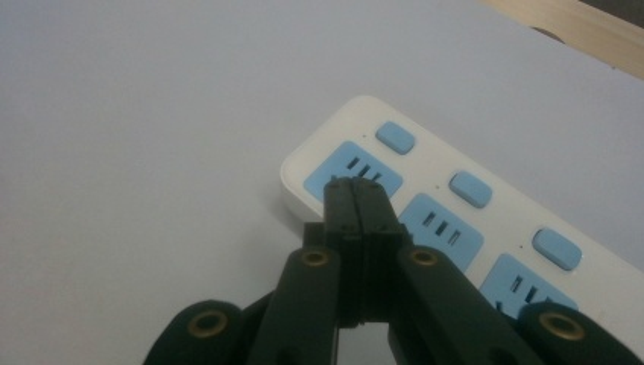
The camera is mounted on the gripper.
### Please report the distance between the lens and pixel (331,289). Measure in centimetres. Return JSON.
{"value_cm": 6.2}

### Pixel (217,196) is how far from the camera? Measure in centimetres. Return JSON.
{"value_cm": 17.8}

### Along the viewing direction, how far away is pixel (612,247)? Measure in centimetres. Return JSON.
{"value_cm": 17.5}

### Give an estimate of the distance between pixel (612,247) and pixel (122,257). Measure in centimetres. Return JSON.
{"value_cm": 25.4}

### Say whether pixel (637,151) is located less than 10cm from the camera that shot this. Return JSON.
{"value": false}

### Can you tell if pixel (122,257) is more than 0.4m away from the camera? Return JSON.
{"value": false}

